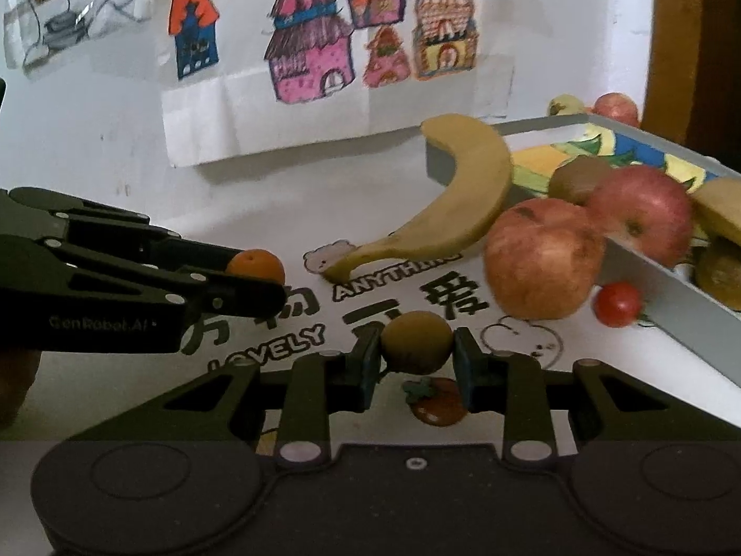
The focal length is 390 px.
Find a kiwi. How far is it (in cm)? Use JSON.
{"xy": [417, 341], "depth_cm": 12.9}
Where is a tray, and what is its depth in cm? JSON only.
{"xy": [727, 334], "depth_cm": 14.3}
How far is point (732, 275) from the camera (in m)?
0.169
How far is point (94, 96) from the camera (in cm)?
22.1
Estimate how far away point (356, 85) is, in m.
0.330
